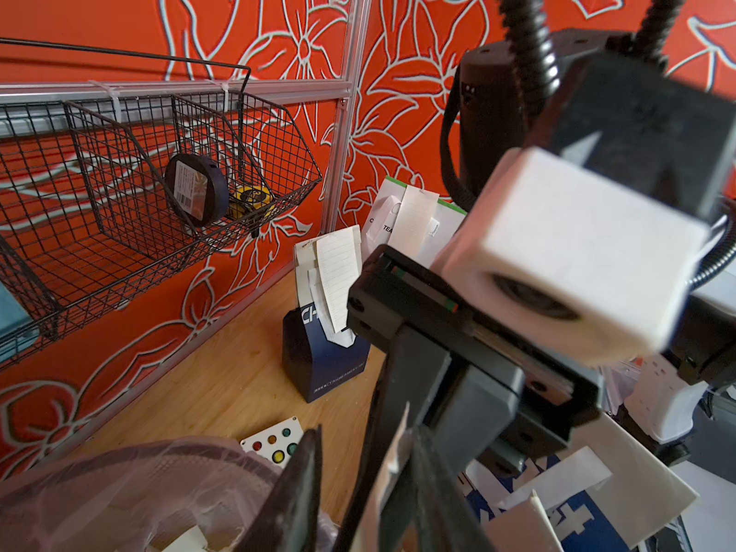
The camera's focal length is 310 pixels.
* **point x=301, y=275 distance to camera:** 44.2 cm
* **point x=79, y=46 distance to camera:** 27.9 cm
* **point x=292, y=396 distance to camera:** 53.1 cm
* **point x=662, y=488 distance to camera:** 25.6 cm
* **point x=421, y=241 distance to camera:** 61.8 cm
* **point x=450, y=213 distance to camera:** 59.9 cm
